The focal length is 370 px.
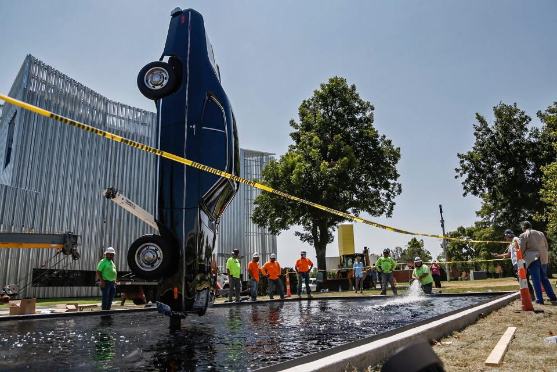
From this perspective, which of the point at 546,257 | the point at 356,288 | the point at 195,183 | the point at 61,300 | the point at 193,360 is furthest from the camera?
the point at 61,300

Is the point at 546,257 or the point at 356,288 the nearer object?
the point at 546,257

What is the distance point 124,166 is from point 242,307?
24.6 metres

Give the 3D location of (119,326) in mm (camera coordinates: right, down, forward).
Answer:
(-1788, 1579, 4176)

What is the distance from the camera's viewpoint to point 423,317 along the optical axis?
4625 millimetres

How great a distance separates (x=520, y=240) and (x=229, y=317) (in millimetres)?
5692

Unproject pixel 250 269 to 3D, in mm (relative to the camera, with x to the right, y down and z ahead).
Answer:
(-943, 2869, 12680)

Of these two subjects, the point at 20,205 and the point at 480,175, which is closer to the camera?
the point at 20,205

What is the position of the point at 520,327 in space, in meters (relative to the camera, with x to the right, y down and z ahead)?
(2.75, 1.61, 4.22)

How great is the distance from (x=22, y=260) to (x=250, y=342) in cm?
2445

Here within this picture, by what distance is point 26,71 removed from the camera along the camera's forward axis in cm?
2319

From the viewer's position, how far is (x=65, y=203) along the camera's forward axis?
25.0m

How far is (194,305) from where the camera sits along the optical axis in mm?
3490

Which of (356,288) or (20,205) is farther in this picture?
(20,205)

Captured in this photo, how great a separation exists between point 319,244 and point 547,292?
780 inches

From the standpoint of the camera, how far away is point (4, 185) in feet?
71.7

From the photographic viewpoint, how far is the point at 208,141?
3.83 meters

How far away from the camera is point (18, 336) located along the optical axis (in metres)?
3.54

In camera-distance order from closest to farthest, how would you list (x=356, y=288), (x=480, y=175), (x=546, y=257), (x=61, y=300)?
(x=546, y=257) < (x=356, y=288) < (x=61, y=300) < (x=480, y=175)

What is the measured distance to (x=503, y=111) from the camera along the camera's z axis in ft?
110

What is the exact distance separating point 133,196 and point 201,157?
27.3m

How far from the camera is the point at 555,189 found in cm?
2473

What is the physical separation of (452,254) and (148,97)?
252ft
